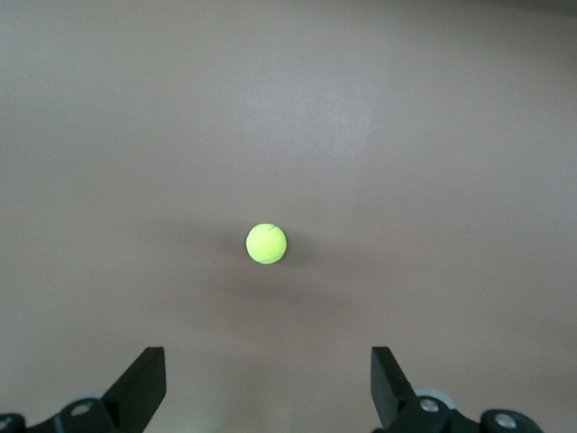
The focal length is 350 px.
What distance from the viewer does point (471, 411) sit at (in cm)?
64.4

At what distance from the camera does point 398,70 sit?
0.554m

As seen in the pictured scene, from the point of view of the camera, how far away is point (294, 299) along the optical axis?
620mm

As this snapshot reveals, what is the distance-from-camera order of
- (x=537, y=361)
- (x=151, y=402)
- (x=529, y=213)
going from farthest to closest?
(x=537, y=361) → (x=529, y=213) → (x=151, y=402)

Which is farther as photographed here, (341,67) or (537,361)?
(537,361)

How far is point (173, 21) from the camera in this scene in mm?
550

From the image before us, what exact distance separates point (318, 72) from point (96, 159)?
1.304ft

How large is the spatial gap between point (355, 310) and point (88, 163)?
0.526 meters

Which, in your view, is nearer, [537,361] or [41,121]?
[41,121]

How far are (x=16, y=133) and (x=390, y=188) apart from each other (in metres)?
0.637

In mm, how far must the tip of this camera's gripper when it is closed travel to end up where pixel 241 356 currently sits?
517

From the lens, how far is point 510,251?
0.597m

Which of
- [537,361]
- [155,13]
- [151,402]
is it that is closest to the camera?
[151,402]

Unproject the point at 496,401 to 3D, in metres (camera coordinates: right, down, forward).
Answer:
(0.380, 0.336, 0.641)

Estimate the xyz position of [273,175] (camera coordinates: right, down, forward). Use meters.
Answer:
(-0.030, -0.075, 0.586)

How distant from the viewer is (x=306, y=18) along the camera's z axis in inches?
21.45

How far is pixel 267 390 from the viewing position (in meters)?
0.649

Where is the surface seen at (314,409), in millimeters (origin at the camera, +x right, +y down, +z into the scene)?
(43, 356, 653)

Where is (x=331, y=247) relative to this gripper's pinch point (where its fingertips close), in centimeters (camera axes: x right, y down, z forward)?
(7.9, -1.5, 43.9)

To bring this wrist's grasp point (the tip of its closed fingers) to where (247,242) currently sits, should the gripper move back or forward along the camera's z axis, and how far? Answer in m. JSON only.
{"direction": "forward", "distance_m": 0.403}

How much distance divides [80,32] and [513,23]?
683mm

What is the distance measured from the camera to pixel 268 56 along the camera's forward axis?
0.555 metres

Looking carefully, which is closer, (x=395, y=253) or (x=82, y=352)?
(x=395, y=253)

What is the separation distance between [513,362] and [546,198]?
30.0 centimetres

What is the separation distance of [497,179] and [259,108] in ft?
1.351

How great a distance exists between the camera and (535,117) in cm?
56.0

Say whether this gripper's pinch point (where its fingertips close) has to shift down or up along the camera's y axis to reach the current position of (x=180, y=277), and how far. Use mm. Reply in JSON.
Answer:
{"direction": "down", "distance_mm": 39}
